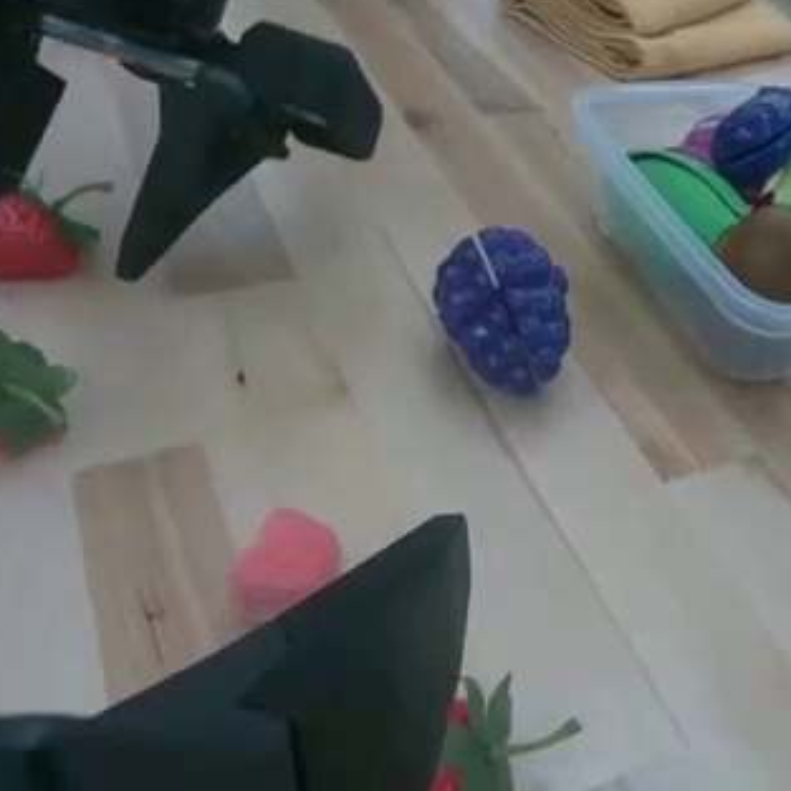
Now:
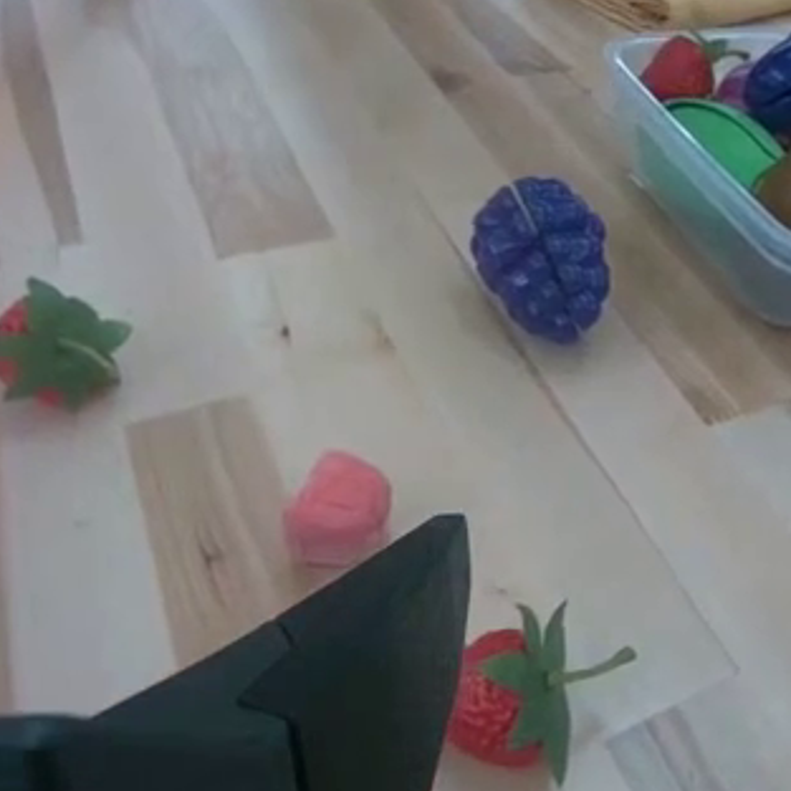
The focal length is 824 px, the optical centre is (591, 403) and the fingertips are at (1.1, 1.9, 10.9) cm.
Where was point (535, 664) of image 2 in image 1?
[478, 738]
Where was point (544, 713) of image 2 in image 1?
[485, 789]
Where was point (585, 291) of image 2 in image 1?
[545, 345]
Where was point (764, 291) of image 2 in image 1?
[725, 348]
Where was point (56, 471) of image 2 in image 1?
out of view
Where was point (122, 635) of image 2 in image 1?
[57, 684]
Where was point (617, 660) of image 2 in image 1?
[562, 733]
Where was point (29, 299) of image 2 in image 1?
out of view
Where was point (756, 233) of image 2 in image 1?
[718, 292]
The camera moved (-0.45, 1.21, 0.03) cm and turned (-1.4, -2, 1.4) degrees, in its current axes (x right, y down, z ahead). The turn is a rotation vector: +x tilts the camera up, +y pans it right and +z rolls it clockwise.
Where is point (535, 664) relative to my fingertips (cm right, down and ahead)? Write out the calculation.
Same point in image 1: (478, 738)
Lens distortion: small
With the camera's turn undone = (478, 738) rotated by (1.4, 2, -1.4) degrees = (516, 716)
Disparity in y = 716 - 664 = 52 px
Pixels from centre = 716 - 403 = 313 px
Depth = (focal length · move down - pixels from centre · move ahead) / disparity = (824 · 1.21 - 313 · 0.03) / 52 = (997.04 - 9.39) / 52 = 987.65 / 52 = 19.0 cm
Right of the camera = (x - centre x) · depth / focal length = (535 - 591) · 19.0 / 824 = -1.3 cm
Down from the camera = (y - centre y) · depth / focal length = (664 - 403) · 19.0 / 824 = 6.0 cm
Offset = (right, down, depth) - fingertips = (-1.3, 6.0, 19.0) - (1.1, 1.9, 10.9) = (-2.4, 4.1, 8.1) cm
Is that point where the fingertips would close? no
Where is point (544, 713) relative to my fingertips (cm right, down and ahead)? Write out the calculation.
Same point in image 1: (485, 789)
Lens distortion: small
With the camera's turn undone = (485, 789) rotated by (1.4, 2, -1.4) degrees = (524, 765)
Disparity in y = 765 - 713 = 52 px
Pixels from centre = 765 - 403 = 362 px
Depth = (focal length · move down - pixels from centre · move ahead) / disparity = (824 · 1.21 - 362 · 0.03) / 52 = (997.04 - 10.86) / 52 = 986.18 / 52 = 19.0 cm
Right of the camera = (x - centre x) · depth / focal length = (544 - 591) · 19.0 / 824 = -1.1 cm
Down from the camera = (y - centre y) · depth / focal length = (713 - 403) · 19.0 / 824 = 7.1 cm
Offset = (right, down, depth) - fingertips = (-1.1, 7.1, 19.0) - (1.1, 1.9, 10.9) = (-2.2, 5.2, 8.1) cm
Is that point where the fingertips would close? no
